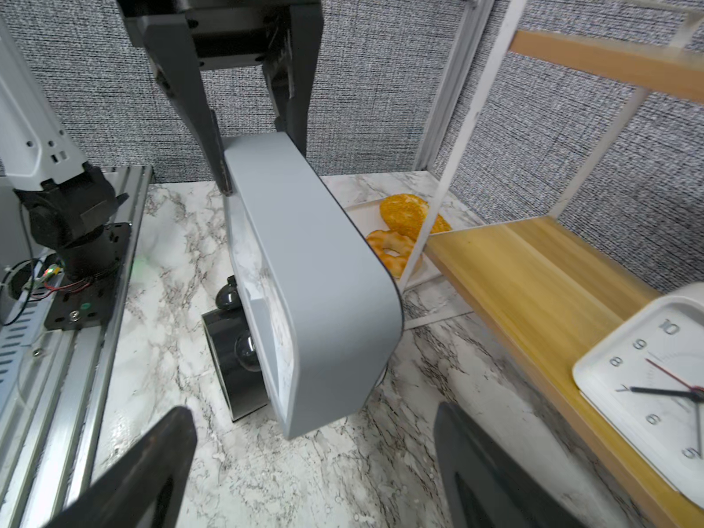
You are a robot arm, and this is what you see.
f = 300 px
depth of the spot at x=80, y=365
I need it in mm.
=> Approximately 312 millimeters.
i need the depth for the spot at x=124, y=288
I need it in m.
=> Approximately 0.398 meters.
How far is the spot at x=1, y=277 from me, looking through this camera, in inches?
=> Approximately 14.1 inches.
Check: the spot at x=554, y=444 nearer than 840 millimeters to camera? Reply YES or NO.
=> YES.
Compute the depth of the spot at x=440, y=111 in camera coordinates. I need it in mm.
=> Approximately 822 millimeters.
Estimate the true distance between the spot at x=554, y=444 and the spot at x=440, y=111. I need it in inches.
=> Approximately 28.6 inches.
